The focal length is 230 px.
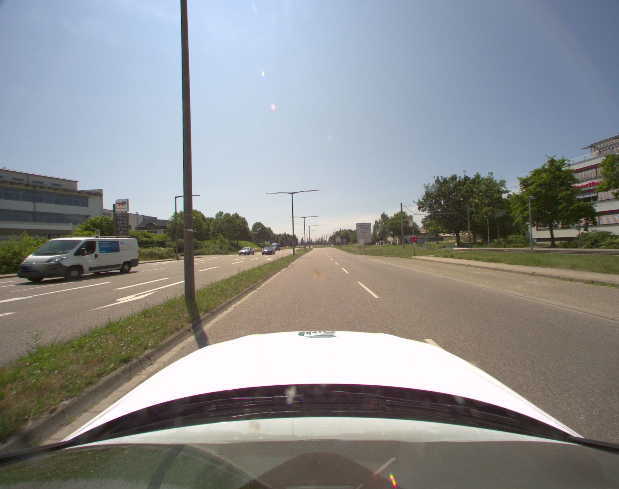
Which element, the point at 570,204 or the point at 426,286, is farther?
the point at 570,204

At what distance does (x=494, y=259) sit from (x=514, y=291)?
331 inches

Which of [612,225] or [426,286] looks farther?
[612,225]

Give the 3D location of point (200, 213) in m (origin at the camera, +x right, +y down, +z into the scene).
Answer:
(-35.79, -9.31, 72.75)

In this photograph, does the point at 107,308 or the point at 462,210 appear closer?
the point at 107,308

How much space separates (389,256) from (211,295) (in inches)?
914

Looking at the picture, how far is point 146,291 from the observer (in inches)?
315

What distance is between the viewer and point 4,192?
41174mm

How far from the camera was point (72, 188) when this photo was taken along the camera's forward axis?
5198cm

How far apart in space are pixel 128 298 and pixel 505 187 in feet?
146

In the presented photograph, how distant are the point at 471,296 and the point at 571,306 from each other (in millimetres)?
1926

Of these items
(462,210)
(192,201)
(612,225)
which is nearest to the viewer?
(192,201)

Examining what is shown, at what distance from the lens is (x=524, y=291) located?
23.1 feet

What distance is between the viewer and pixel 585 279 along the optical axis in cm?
764

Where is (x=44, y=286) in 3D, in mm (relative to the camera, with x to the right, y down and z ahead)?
(-11243, 1780, 9675)

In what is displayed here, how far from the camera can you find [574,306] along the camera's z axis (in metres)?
5.36

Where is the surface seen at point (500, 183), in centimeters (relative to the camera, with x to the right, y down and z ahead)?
(2937, -920, 3646)

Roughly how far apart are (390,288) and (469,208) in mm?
38429

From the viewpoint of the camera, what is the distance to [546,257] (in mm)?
13592

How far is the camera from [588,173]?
1261 inches

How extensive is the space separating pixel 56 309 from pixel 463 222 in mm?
49565

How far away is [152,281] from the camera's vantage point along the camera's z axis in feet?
34.3

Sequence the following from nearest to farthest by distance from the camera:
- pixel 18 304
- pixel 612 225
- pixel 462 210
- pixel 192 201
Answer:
pixel 192 201 → pixel 18 304 → pixel 612 225 → pixel 462 210
